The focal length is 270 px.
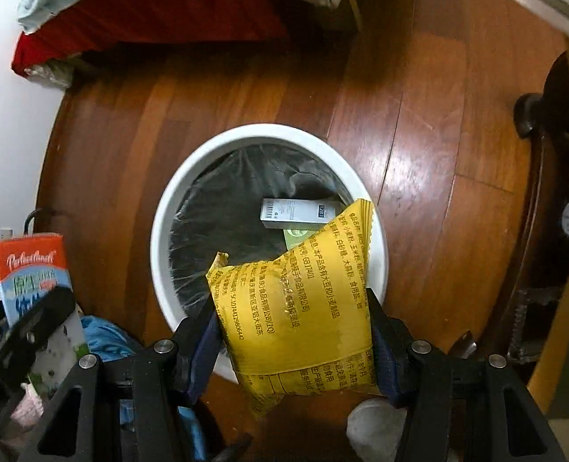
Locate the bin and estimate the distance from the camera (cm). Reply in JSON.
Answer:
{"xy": [267, 133], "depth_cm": 22.8}

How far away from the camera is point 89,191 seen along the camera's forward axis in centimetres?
83.0

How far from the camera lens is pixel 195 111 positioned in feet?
2.037

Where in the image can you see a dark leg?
[532,122]

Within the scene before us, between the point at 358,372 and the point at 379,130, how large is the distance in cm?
44.8

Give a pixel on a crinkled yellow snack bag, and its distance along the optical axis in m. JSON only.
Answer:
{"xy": [294, 312], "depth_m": 0.098}

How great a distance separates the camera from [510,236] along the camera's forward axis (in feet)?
1.144

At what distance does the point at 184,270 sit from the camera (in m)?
0.310

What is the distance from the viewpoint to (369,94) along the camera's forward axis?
0.452 meters

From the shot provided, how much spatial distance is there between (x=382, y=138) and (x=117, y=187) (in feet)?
2.523

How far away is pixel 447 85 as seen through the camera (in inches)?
15.36

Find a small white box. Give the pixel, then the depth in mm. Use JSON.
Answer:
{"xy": [294, 213], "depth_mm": 367}

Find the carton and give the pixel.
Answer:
(36, 277)

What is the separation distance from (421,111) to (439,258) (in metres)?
0.262

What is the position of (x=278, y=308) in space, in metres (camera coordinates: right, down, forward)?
(-0.002, 0.029, 0.099)

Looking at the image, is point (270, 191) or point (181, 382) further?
point (270, 191)

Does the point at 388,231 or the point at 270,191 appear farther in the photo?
the point at 388,231

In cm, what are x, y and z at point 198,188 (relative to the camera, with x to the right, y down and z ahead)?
(-9.5, -4.7, 28.9)

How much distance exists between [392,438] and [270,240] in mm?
404

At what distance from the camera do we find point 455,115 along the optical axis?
0.388 metres

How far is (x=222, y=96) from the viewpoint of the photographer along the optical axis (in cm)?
58.7

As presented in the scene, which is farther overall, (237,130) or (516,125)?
(516,125)
